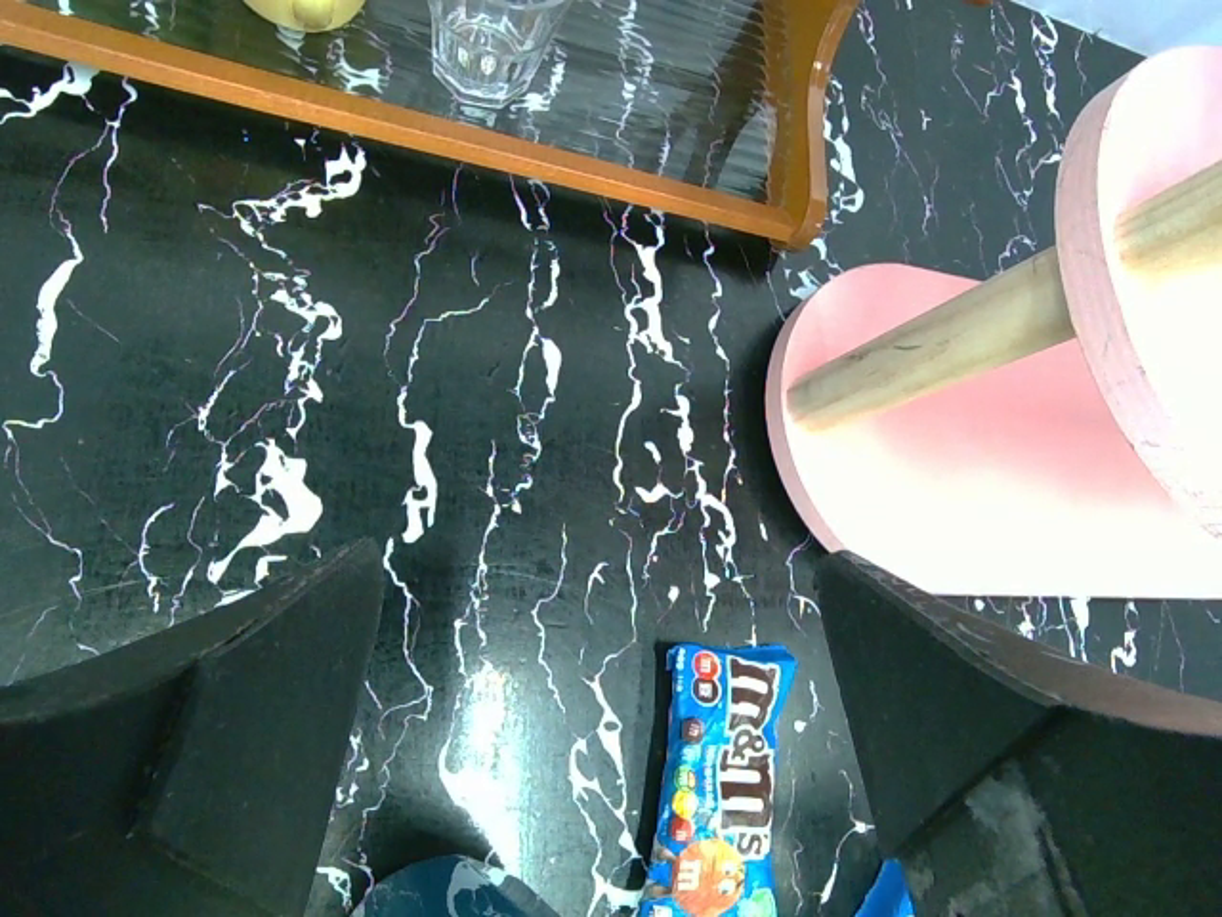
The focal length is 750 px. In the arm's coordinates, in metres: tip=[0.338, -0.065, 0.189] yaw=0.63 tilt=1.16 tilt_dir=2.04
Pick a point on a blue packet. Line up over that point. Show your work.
Blue packet: at (711, 870)
Going straight down, the gripper lands at: (452, 612)
Offset right in the image ≈ 0.107 m
Offset up in the image ≈ -0.101 m
Image right, in the arm's axes = (cos(yaw), sin(yaw)) = (cos(0.63), sin(0.63)) = (0.808, 0.589)
Image up, in the arm's axes = (-sin(yaw), cos(yaw)) = (-0.589, 0.808)
Move = offset right * image right + offset up * image up = 0.107 * (0.808, 0.589) + (-0.101) * (-0.589, 0.808) = (0.146, -0.019) m
Target = tip + move = (0.338, -0.065) + (0.146, -0.019) = (0.484, -0.084) m
Length of the move = sqrt(0.146^2 + (-0.019)^2) = 0.147 m
Lined up before the move (within 0.02 m)? 0.147 >= 0.02, so no
